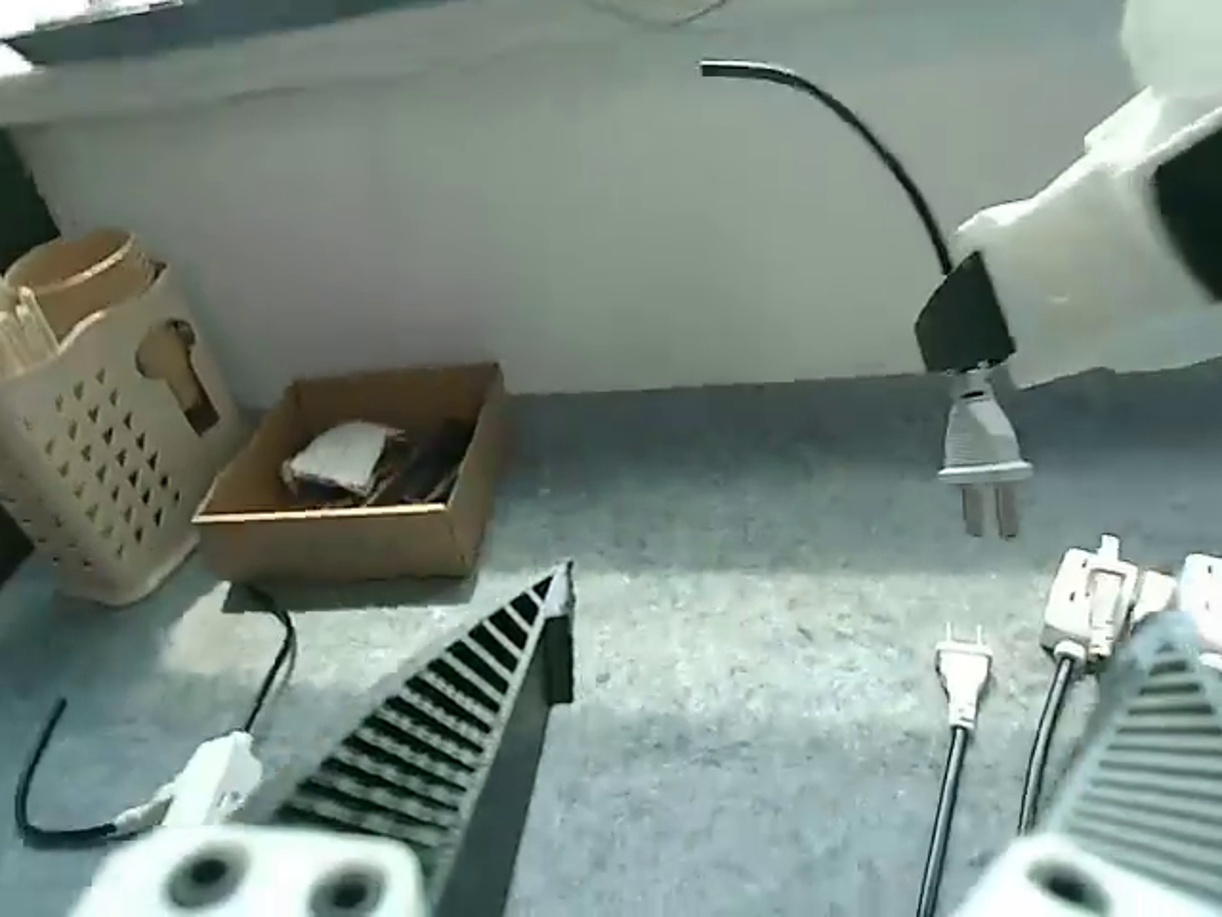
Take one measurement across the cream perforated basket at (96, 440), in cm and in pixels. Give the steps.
Real span ~ 13.8 cm
Edge pixels: (62, 354), (194, 539)
Apparent span = sqrt((194 - 62)**2 + (539 - 354)**2) = 227 px
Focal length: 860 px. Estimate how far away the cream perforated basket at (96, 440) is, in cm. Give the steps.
Depth = focal length * real span / apparent span = 860 * 13.8 / 227 = 52.3 cm
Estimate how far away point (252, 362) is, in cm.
63.4
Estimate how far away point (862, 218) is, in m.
0.514
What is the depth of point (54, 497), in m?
0.456
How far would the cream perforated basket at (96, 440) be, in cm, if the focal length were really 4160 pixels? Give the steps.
Depth = focal length * real span / apparent span = 4160 * 13.8 / 227 = 252.9 cm
